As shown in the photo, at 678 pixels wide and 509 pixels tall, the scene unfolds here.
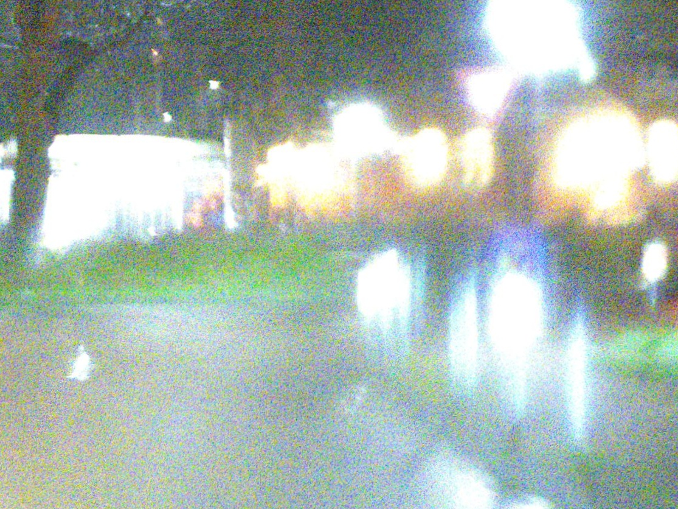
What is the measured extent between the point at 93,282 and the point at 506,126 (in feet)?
34.8

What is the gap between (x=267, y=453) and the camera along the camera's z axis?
12539 millimetres

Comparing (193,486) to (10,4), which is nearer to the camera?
(193,486)

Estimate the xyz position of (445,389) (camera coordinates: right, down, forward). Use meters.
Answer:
(0.80, 1.02, 15.82)

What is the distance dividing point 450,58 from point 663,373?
23.1 feet

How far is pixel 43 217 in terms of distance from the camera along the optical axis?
31773mm

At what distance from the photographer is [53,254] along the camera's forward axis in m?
31.9

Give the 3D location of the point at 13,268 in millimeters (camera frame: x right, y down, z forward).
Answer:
(-4983, 222, 31723)

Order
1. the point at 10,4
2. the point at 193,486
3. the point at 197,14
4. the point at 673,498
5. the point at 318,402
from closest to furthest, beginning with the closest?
the point at 673,498, the point at 193,486, the point at 318,402, the point at 10,4, the point at 197,14

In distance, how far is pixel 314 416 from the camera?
14683mm

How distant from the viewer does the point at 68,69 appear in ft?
104

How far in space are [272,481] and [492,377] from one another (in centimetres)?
557

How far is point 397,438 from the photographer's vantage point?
44.7 feet

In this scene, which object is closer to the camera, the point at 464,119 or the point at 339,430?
the point at 339,430

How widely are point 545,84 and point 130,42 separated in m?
16.3

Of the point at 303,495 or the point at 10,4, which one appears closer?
the point at 303,495

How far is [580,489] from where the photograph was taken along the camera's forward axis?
1053 centimetres

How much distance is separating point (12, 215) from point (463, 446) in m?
19.4

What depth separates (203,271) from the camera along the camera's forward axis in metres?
32.0

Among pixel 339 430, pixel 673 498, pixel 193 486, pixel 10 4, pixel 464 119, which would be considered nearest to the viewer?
pixel 673 498

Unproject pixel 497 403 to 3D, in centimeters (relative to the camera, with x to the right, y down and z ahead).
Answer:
(105, 99, 1392)

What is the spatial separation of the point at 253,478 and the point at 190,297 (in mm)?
20168

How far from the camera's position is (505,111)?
2317cm
